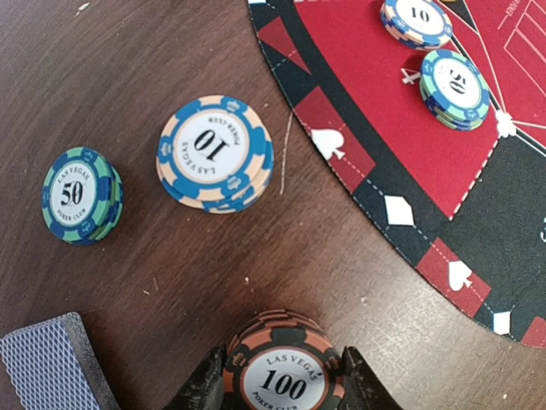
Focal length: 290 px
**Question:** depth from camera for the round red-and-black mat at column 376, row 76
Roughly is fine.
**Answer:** 12 cm

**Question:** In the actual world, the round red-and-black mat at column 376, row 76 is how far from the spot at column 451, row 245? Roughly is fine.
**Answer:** 9 cm

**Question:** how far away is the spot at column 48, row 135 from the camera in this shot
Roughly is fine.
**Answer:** 12 cm

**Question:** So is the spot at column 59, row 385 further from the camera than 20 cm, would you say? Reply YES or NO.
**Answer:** NO

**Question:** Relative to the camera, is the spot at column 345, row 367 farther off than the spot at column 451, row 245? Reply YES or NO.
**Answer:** NO

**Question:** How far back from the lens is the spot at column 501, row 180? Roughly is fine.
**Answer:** 12 cm

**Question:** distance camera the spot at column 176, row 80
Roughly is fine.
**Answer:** 12 cm

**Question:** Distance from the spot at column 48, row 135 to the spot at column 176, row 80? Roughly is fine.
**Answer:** 8 cm

